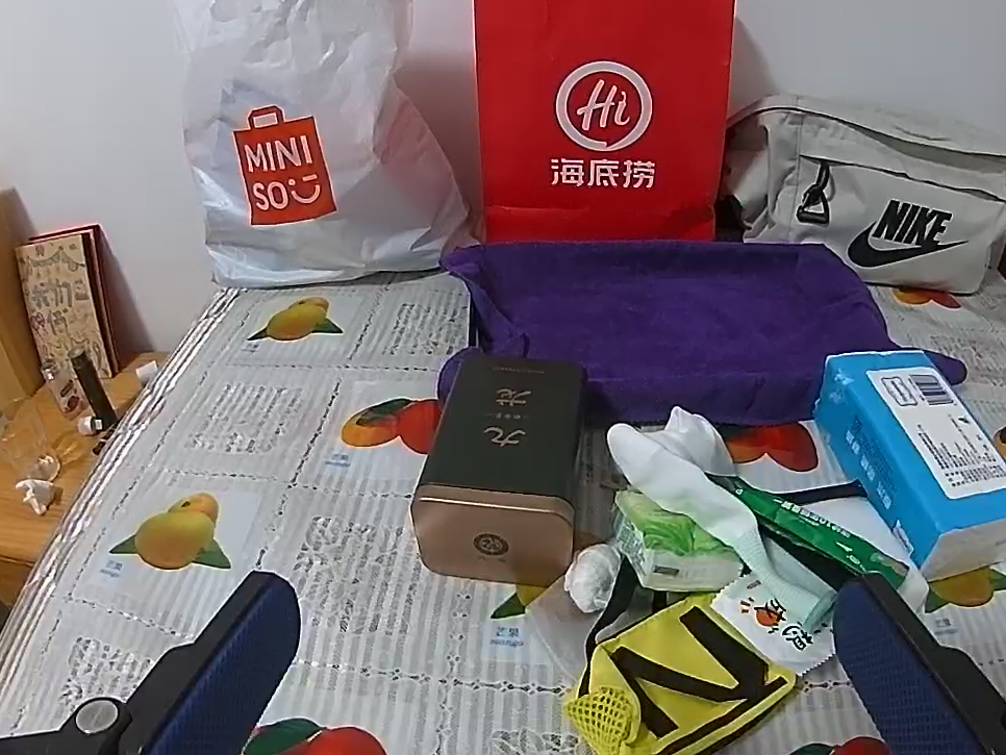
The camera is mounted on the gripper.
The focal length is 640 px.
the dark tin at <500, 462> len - 132 millimeters
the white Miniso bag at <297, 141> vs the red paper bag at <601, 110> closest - the white Miniso bag
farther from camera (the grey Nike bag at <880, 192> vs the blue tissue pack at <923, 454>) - the grey Nike bag
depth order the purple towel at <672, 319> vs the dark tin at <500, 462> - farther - the purple towel
